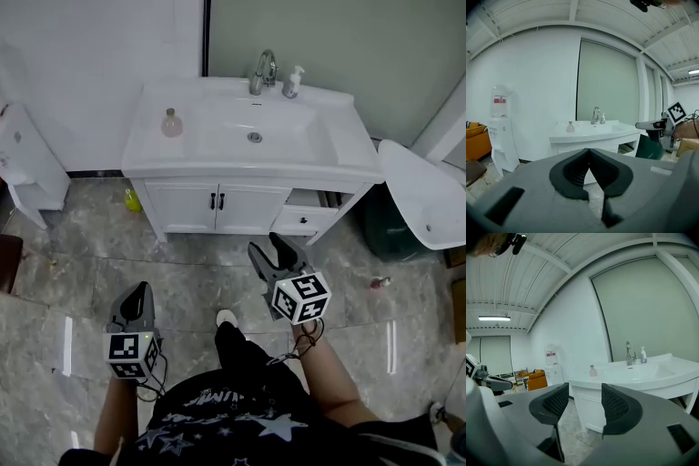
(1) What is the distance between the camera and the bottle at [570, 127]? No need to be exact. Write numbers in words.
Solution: sixty-seven centimetres
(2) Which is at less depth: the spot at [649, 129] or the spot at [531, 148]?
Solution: the spot at [649, 129]
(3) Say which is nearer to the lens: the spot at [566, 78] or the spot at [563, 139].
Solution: the spot at [563, 139]
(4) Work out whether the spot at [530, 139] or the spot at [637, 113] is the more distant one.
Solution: the spot at [637, 113]
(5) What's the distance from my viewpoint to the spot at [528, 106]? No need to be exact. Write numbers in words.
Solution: eighty-nine centimetres
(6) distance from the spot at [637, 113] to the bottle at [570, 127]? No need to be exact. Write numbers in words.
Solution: one hundred seventy-one centimetres
